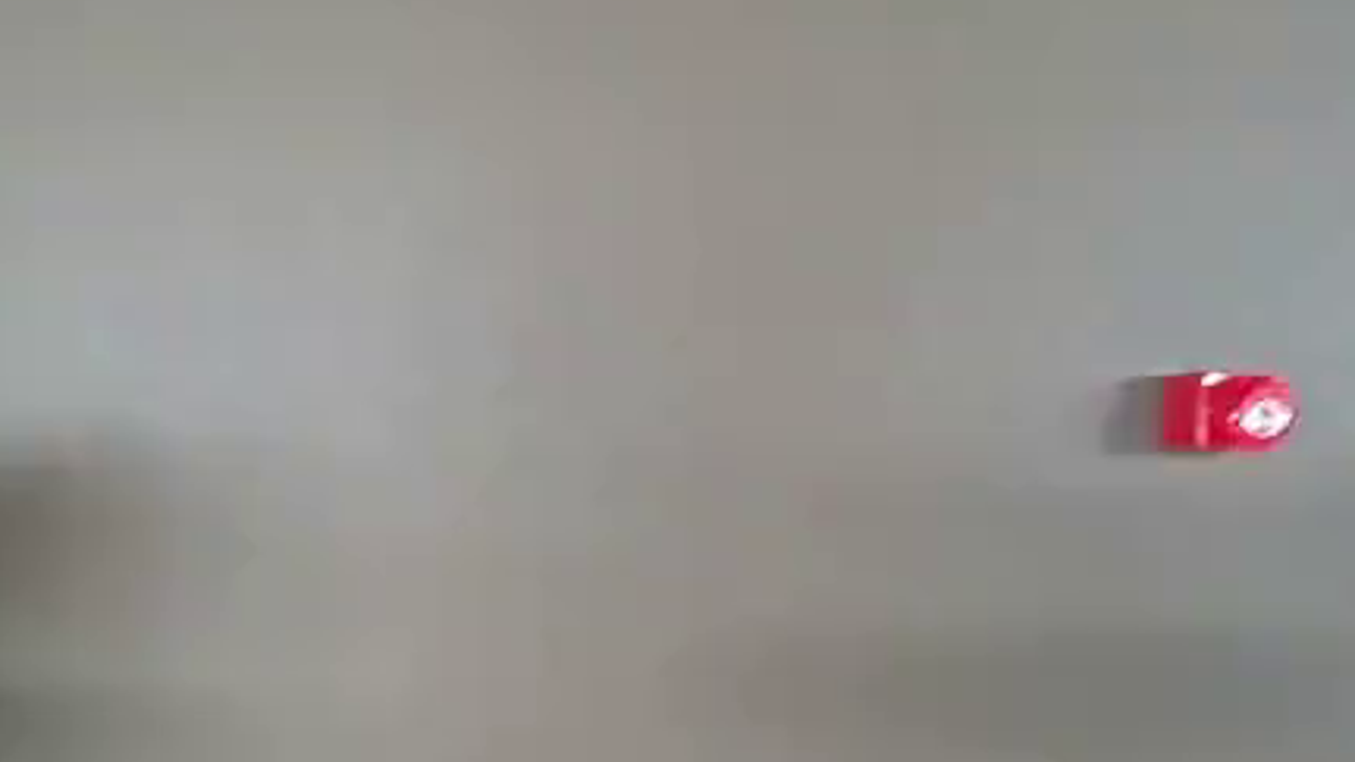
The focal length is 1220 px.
One of the red blocks — how wide is it in reality in mm?
Answer:
approximately 32 millimeters
